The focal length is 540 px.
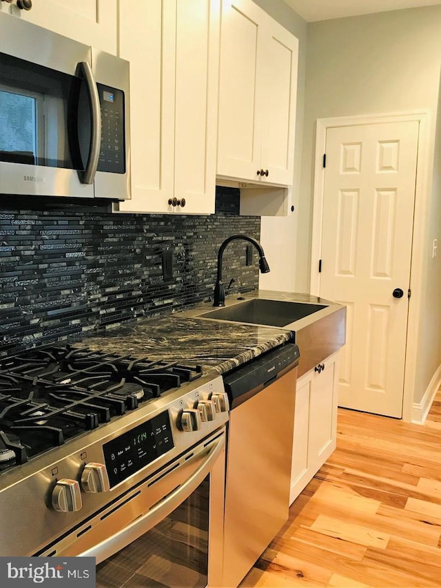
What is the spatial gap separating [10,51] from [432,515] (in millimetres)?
2623

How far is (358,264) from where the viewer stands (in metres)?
3.96

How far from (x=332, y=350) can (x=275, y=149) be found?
1.06 metres

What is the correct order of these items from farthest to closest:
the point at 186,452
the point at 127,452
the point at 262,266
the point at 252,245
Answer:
1. the point at 252,245
2. the point at 262,266
3. the point at 186,452
4. the point at 127,452

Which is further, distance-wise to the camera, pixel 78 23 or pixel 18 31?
pixel 78 23

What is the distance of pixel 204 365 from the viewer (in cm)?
171

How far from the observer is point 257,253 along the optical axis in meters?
3.39

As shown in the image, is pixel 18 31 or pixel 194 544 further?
pixel 194 544

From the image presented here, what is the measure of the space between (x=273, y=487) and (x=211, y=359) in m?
0.69

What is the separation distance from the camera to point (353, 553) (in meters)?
2.34

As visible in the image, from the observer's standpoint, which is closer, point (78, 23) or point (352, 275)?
point (78, 23)

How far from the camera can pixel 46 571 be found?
1059 mm

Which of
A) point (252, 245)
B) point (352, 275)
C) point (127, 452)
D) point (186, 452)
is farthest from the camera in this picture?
point (352, 275)

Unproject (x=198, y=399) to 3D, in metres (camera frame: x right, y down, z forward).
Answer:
(-0.06, 0.30, 1.53)

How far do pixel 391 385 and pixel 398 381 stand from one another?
6 centimetres

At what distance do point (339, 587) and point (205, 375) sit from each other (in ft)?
3.72

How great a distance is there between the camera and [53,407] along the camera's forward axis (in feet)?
4.29

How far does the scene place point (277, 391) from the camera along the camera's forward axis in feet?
6.78

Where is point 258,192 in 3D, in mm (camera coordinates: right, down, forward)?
(212, -573, 3059)

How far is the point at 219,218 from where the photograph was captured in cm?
295

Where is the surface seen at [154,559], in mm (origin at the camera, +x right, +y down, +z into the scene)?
(-173, 700, 1430)

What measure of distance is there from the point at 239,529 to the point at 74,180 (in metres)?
1.29

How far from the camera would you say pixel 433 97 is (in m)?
3.58
